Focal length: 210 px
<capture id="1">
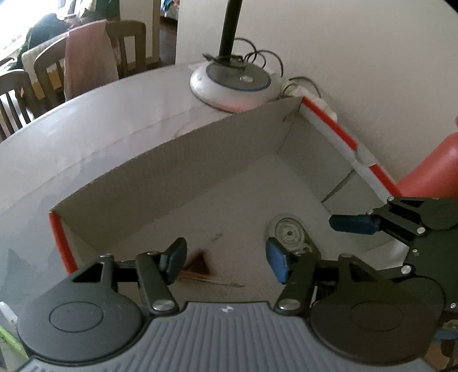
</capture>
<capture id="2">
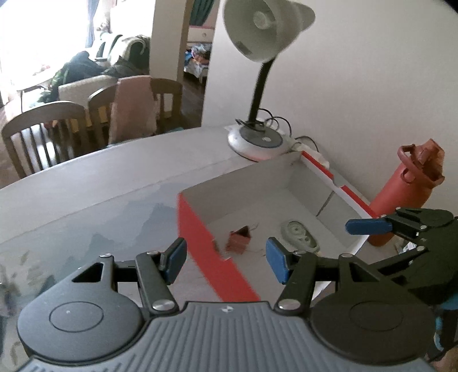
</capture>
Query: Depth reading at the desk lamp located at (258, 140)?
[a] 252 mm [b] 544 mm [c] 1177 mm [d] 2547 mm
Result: b
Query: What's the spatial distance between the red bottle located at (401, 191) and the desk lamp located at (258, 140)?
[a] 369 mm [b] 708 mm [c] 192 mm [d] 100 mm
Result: a
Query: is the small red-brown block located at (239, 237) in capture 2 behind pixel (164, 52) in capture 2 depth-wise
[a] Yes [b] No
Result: b
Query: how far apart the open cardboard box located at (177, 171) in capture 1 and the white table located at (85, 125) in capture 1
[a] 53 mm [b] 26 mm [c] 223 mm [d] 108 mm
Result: c
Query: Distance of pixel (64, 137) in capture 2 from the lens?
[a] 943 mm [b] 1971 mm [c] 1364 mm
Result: c
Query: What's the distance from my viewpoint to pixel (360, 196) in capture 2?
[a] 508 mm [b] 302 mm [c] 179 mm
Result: a
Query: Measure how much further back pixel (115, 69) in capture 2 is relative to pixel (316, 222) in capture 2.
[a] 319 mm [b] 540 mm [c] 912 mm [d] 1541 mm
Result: c
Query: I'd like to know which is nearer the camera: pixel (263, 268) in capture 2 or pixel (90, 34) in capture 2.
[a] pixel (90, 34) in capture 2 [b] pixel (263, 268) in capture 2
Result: b
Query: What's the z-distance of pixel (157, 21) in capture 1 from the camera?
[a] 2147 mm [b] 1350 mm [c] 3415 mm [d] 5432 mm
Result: b
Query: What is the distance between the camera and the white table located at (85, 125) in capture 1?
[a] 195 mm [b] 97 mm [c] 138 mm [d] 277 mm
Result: d
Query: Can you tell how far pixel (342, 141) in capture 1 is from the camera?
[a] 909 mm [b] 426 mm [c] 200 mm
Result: c
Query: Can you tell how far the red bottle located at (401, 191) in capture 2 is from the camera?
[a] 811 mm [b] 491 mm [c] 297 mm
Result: c
